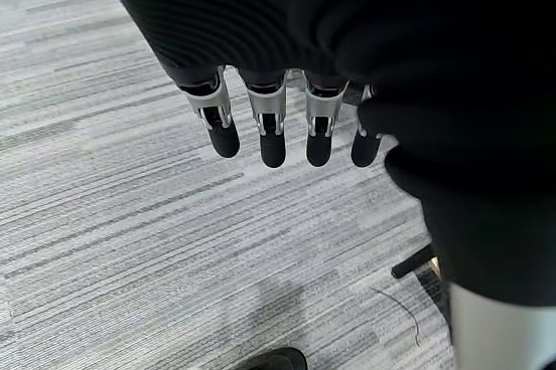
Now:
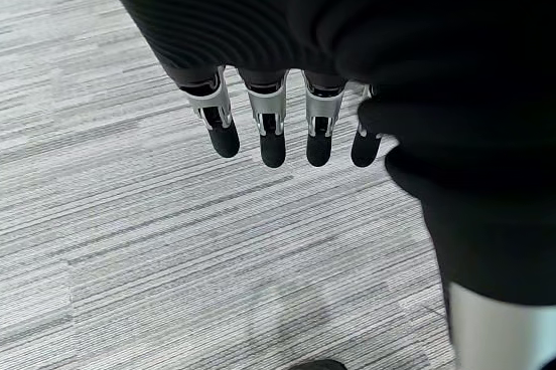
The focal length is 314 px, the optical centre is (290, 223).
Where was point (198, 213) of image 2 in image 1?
[146, 216]
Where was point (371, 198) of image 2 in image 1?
[320, 191]
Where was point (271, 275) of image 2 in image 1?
[226, 273]
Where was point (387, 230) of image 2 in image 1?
[336, 221]
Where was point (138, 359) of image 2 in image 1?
[90, 369]
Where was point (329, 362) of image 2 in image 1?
[286, 350]
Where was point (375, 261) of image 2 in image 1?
[326, 251]
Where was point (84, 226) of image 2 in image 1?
[20, 237]
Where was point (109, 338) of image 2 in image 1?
[56, 350]
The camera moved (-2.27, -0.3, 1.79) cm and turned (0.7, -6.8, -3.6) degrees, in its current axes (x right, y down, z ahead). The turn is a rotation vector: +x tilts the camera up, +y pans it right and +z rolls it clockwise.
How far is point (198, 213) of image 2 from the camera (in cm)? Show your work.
Same point in image 1: (146, 216)
Lens distortion: small
Corrected for the turn = (146, 216) rotated by (-0.7, 6.8, 3.6) degrees = (190, 213)
Parallax in x = 190 - 198 = -8 px, too small to triangulate
Depth ~ 67.0 cm
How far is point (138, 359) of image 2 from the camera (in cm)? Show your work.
Same point in image 1: (90, 369)
Lens distortion: small
Corrected for the turn = (90, 369) rotated by (-0.7, 6.8, 3.6) degrees = (130, 353)
Parallax in x = 130 - 138 = -8 px, too small to triangulate
Depth ~ 54.9 cm
